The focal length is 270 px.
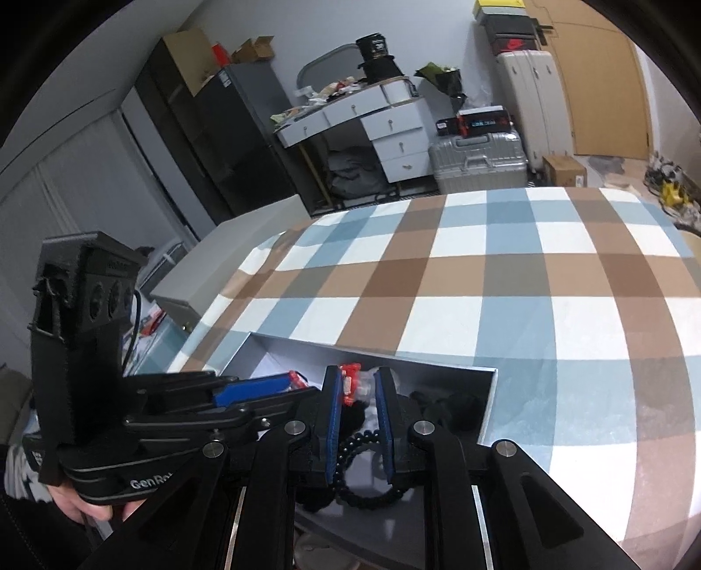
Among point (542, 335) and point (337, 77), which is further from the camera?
point (337, 77)

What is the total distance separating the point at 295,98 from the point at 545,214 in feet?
7.289

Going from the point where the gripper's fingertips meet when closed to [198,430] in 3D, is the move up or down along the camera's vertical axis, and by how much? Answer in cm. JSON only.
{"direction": "down", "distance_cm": 1.8}

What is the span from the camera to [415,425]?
0.252 feet

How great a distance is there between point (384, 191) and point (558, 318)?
1.702m

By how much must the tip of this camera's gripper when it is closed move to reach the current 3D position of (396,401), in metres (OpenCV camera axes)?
(0.013, -0.002, -0.037)

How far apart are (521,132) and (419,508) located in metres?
1.597

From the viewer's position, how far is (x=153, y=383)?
0.134m

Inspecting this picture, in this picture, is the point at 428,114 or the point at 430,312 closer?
the point at 430,312

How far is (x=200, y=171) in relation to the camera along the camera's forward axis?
2.072 meters

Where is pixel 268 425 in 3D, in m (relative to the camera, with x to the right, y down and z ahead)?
(-0.044, 0.059, 0.117)

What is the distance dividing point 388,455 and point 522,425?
0.114 meters

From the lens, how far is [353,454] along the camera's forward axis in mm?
155

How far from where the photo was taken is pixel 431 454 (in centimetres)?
6.7

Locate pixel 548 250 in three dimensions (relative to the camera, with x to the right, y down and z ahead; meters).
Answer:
(0.195, -0.055, 0.223)

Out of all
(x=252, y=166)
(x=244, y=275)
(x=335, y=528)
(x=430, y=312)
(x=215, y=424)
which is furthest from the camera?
(x=252, y=166)

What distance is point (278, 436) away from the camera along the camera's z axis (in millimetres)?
72

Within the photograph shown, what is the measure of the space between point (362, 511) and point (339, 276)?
266 mm

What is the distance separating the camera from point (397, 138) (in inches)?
52.93

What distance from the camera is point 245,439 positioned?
0.327 ft

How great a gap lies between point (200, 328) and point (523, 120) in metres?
1.545

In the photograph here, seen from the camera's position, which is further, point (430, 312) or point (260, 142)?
point (260, 142)

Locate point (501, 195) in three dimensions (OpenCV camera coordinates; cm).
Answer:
(20.9, -15.9, 33.1)

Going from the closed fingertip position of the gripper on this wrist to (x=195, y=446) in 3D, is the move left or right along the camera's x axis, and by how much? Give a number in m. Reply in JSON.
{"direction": "left", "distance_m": 0.069}

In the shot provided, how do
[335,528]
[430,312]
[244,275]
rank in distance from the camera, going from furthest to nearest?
[244,275], [430,312], [335,528]

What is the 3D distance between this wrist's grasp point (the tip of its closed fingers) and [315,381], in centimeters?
9.6

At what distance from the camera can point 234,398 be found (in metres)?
0.140
